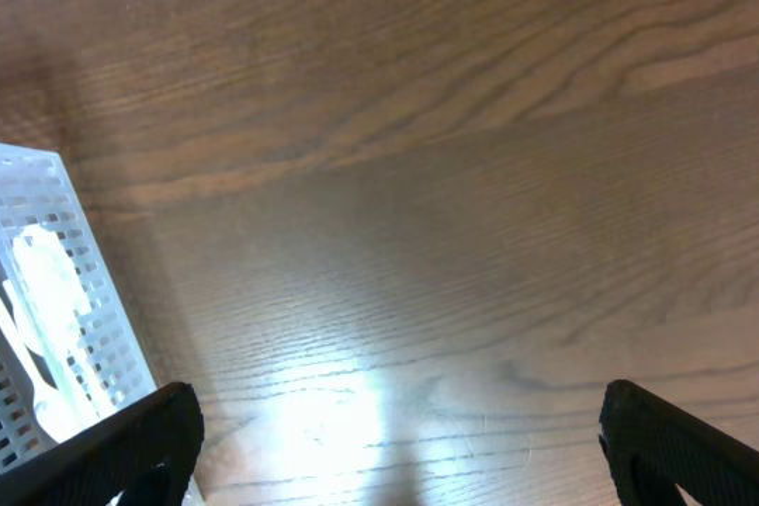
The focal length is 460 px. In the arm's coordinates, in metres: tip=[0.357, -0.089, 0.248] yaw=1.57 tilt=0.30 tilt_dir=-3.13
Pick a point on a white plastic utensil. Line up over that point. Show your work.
White plastic utensil: at (56, 419)
Going straight down, the gripper lands at: (395, 252)
Error right in the picture ≈ -0.275 m
Error up in the picture ≈ -0.139 m
Picture right, in the arm's axes = (cos(yaw), sin(yaw)) = (cos(1.57), sin(1.57)) = (0.001, 1.000)
Picture up, in the arm's axes = (-sin(yaw), cos(yaw)) = (-1.000, 0.001)
Move = error right * picture right + error up * picture up = -0.275 * (0.001, 1.000) + (-0.139) * (-1.000, 0.001) = (0.139, -0.275) m
Goal = tip + move = (0.357, -0.089) + (0.139, -0.275) = (0.496, -0.364) m
Distance to move = sqrt(0.139^2 + (-0.275)^2) = 0.308 m
Lined up to begin with (within 0.02 m)? 0.308 >= 0.02, so no
